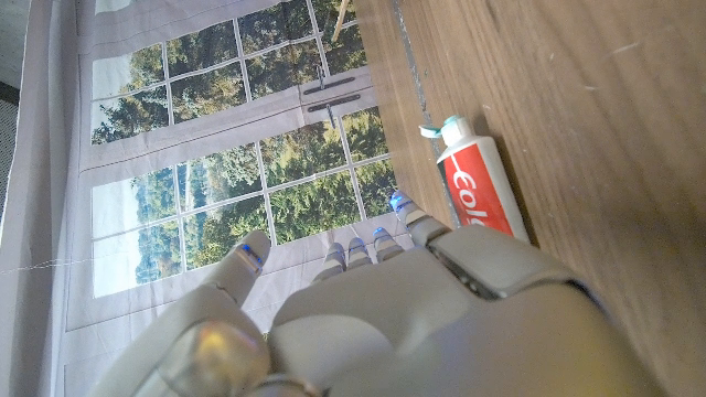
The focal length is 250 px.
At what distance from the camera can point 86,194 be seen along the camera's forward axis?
0.57 m

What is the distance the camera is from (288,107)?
1.926 feet

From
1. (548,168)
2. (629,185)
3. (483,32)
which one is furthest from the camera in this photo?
(483,32)

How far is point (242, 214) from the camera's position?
0.54 meters

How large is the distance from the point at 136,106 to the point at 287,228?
493 mm

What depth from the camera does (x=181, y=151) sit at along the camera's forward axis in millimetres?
584

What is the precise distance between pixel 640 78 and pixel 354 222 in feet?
1.51

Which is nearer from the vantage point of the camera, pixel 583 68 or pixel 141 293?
pixel 583 68

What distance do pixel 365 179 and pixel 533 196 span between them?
0.41 meters

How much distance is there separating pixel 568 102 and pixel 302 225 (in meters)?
0.47

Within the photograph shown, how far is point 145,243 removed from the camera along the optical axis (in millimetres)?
542

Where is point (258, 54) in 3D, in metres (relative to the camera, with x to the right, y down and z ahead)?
(-0.223, -0.346, 0.622)

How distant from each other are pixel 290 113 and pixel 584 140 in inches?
22.06

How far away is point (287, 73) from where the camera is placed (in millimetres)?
605

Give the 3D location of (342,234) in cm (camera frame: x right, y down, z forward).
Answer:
(-1.0, 5.9, 52.5)

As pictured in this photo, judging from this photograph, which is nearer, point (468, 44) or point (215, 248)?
point (468, 44)

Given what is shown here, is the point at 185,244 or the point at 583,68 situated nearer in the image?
the point at 583,68

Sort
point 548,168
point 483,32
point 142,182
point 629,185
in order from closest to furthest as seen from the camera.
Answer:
1. point 629,185
2. point 548,168
3. point 483,32
4. point 142,182

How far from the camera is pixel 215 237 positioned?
1.758 feet

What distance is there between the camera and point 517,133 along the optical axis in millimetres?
143

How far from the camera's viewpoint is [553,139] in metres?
0.12

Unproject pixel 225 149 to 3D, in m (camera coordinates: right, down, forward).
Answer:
(-0.285, -0.117, 0.578)

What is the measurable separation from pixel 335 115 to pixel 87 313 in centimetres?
65.4
